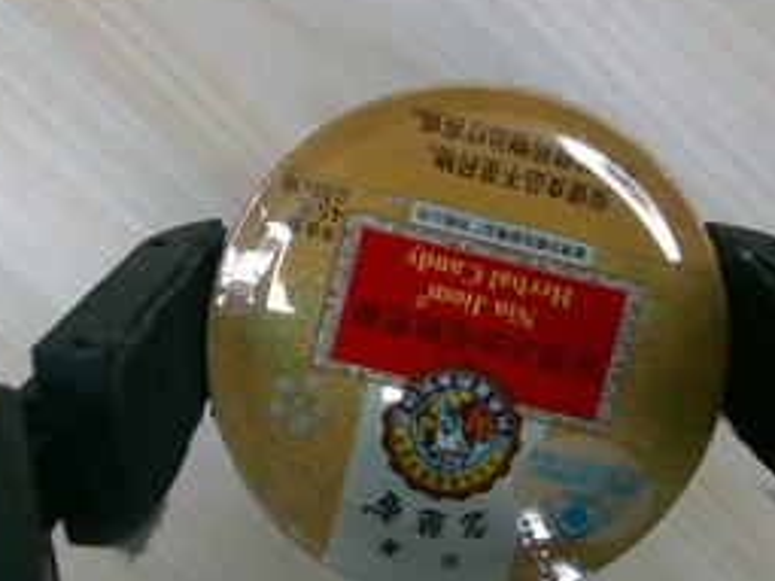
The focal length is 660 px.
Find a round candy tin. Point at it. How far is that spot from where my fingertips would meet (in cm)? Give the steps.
Where the fingertips would meet: pixel (455, 260), depth ~ 11.2 cm
Round candy tin: pixel (469, 320), depth ~ 7.7 cm
Ahead = object depth - fingertip depth = 7.7 - 11.2 = -3.5 cm
Right of the fingertips ~ -0.1 cm
Down from the fingertips ~ 0.5 cm
Total distance = sqrt(ahead**2 + right**2 + down**2) = sqrt((-3.5)**2 + (-0.1)**2 + 0.5**2) = 3.5 cm
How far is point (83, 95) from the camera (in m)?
0.157
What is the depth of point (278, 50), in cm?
16.3
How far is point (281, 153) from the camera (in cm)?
16.2
